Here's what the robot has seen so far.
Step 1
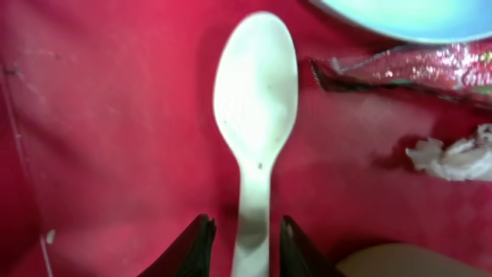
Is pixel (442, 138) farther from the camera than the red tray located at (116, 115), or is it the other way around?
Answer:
Pixel (442, 138)
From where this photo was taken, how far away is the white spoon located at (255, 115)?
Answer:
9.5 cm
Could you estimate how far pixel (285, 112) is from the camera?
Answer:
9.7 cm
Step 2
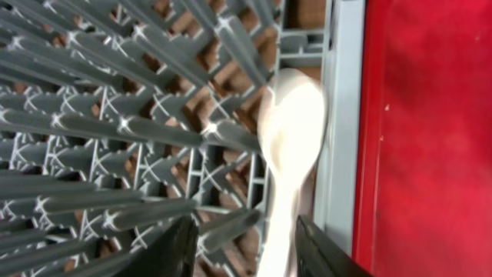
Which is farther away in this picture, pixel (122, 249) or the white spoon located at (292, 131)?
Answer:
Pixel (122, 249)
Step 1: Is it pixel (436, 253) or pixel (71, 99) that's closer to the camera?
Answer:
Pixel (71, 99)
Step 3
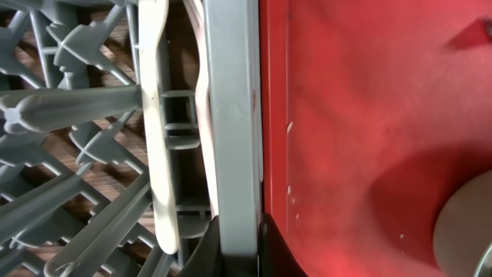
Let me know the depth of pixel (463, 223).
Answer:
14.7 cm
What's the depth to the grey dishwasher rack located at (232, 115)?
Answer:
6.1 cm
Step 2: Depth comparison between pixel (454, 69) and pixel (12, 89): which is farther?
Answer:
Pixel (12, 89)
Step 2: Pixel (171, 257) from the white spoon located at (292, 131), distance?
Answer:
8.1 cm
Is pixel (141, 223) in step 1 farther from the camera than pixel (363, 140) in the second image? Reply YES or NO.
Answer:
NO
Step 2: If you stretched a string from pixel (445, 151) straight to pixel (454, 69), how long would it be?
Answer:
5.7 cm
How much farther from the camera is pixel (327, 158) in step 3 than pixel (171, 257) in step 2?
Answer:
9.2 cm
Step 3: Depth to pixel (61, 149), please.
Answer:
16.4 cm
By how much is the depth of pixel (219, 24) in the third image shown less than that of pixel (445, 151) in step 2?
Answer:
10.6 cm
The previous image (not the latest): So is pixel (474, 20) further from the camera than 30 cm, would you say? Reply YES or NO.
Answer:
NO
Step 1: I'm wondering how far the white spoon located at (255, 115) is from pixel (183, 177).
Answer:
4.1 cm
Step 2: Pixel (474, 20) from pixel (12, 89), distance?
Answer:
44.6 cm
